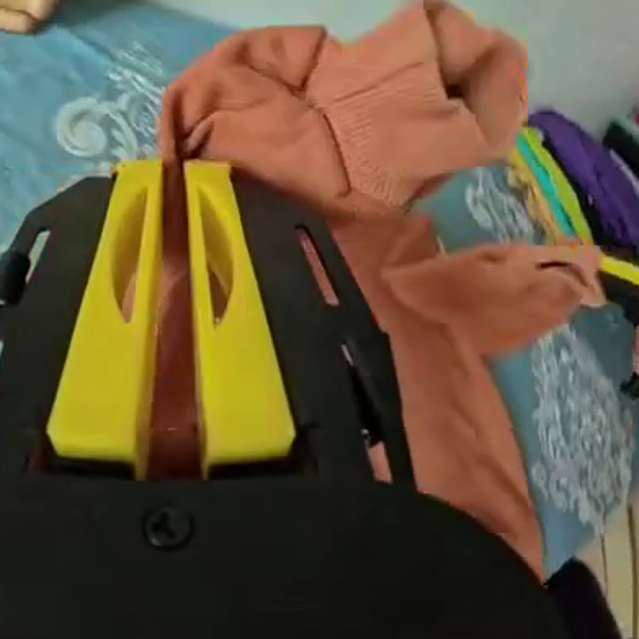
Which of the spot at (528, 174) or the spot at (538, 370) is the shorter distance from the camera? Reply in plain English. the spot at (538, 370)
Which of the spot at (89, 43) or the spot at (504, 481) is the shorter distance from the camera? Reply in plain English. the spot at (89, 43)
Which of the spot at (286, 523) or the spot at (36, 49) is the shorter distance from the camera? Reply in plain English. the spot at (286, 523)
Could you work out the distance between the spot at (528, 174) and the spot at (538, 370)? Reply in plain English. My estimate is 18.6 inches.
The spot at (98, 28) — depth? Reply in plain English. 20.4 inches or so.
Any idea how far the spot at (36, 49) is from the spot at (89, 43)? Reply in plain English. Around 3.2 inches.
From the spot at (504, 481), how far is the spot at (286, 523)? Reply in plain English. 25.4 inches
